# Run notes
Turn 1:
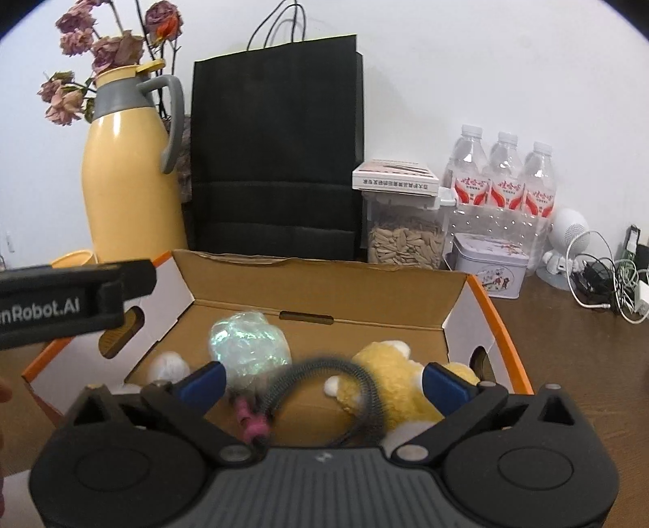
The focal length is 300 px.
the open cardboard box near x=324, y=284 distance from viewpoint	30 cm
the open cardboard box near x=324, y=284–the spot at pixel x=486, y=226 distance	29 cm
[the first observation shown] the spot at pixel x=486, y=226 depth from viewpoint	41 cm
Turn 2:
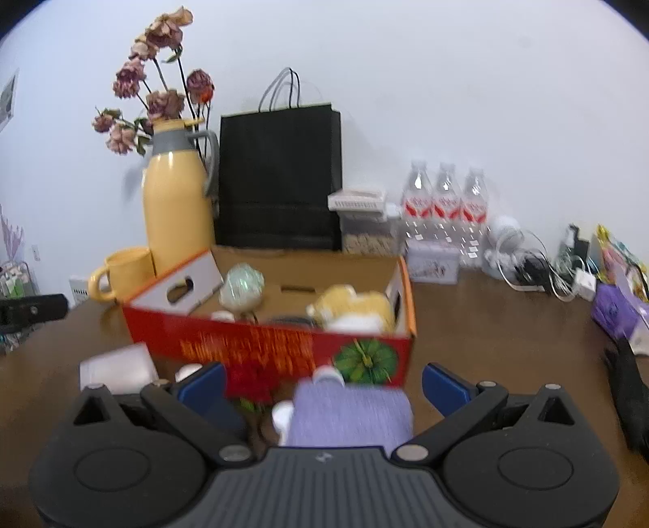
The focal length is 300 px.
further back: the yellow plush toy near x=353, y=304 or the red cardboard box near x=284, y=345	The yellow plush toy
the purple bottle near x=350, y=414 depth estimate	22 cm
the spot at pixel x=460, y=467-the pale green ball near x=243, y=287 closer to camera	The spot at pixel x=460, y=467
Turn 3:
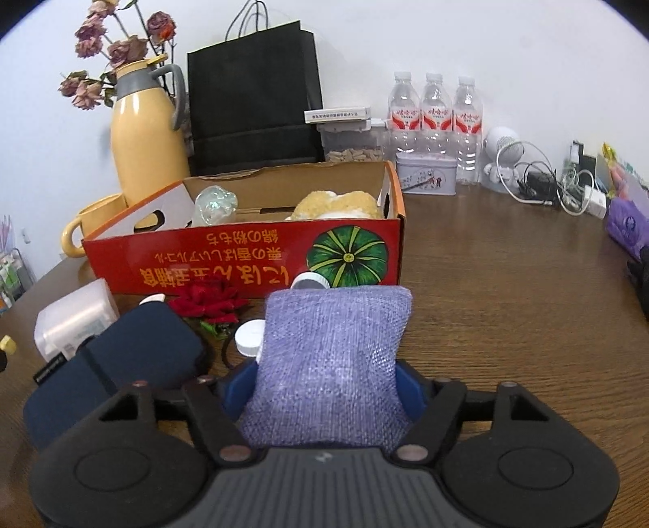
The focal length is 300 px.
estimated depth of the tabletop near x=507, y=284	25 cm
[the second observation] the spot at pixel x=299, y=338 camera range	27 cm
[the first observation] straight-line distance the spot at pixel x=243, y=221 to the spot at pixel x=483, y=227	37 cm
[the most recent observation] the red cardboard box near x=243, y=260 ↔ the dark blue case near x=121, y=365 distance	12 cm
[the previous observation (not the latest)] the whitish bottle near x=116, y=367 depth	24 cm
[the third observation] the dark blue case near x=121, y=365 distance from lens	15 cm
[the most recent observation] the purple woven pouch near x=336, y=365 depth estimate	13 cm
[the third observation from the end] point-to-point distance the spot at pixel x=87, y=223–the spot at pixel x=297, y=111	72 cm
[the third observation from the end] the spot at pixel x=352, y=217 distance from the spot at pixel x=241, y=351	25 cm
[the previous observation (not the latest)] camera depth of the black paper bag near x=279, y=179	57 cm
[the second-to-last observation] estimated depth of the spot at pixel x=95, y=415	6 cm
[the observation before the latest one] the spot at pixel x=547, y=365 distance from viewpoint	30 cm
